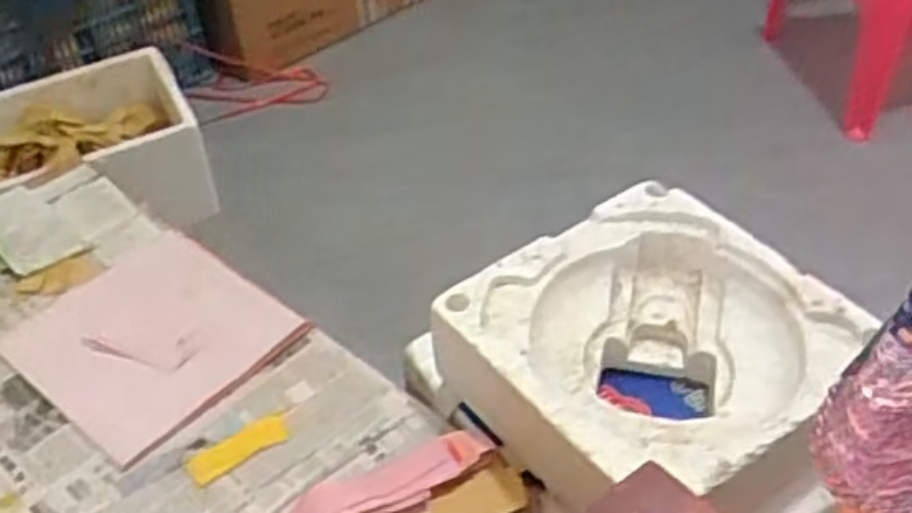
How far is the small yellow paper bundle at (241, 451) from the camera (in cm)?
99.0
